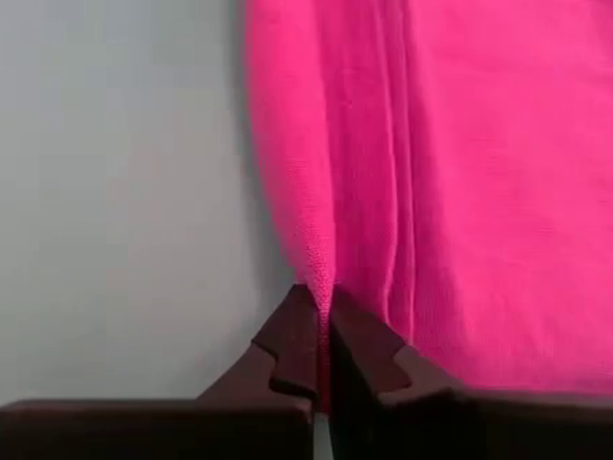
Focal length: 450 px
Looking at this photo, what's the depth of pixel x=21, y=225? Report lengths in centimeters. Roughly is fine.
Approximately 12 centimeters.
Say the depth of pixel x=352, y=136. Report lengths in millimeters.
The camera is 139 millimeters from pixel x=352, y=136.
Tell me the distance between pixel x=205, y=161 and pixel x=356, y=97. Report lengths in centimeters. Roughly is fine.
Around 5 centimeters.
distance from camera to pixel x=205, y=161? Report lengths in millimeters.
Maybe 139 millimeters.
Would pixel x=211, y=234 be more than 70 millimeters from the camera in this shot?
yes
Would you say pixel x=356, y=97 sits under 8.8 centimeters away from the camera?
no
